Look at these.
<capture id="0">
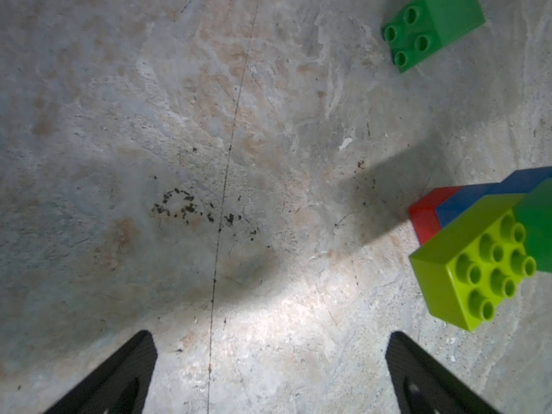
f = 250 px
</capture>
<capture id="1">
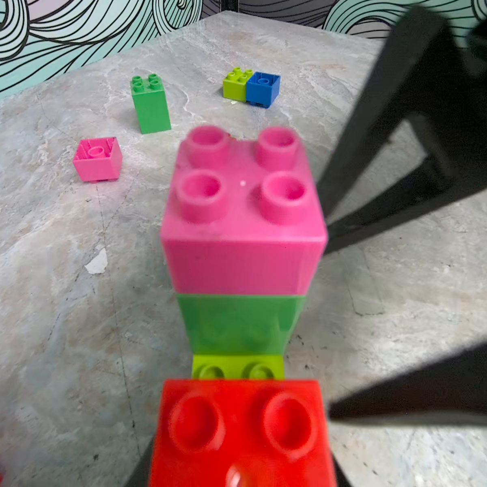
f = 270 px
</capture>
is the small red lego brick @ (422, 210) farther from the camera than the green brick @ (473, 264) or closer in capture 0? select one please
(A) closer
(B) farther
(B)
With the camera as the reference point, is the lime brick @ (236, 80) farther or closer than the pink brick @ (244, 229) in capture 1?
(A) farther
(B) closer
(A)
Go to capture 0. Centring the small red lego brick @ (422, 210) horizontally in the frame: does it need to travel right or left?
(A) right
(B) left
(B)
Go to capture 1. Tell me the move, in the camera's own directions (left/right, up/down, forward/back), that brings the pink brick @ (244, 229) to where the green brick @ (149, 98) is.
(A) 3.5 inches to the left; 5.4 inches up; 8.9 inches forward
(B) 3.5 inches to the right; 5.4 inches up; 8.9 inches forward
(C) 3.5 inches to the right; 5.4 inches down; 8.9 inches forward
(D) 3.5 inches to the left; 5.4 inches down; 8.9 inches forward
(A)
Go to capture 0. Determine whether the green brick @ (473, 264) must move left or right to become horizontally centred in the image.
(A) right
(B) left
(B)
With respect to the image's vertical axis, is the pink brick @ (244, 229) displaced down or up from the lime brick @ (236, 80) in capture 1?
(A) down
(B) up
(A)
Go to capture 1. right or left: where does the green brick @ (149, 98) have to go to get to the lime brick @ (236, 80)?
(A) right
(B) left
(A)
